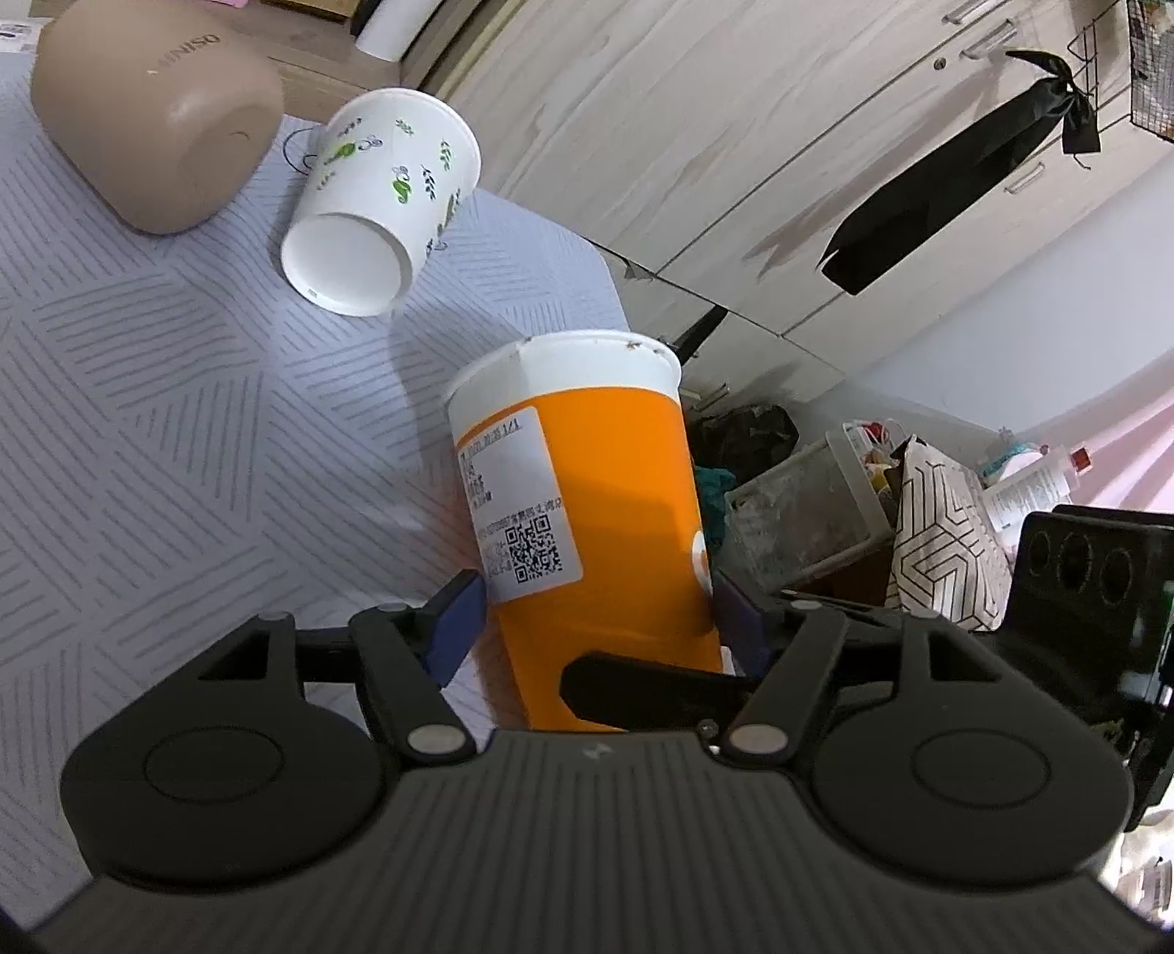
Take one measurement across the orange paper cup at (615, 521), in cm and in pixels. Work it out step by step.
Physical size ≈ 6.2 cm
Opposite edges: (480, 552), (697, 504)
Apparent size = √((697 - 480)² + (552 - 504)²) = 222 px
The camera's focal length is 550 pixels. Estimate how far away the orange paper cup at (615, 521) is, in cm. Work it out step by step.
Depth = focal length × physical size / apparent size = 550 × 6.2 / 222 = 15.4 cm
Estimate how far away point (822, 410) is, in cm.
128.0
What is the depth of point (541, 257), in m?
0.31
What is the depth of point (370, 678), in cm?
7.3
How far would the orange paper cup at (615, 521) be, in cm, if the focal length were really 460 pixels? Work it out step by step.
Depth = focal length × physical size / apparent size = 460 × 6.2 / 222 = 12.8 cm
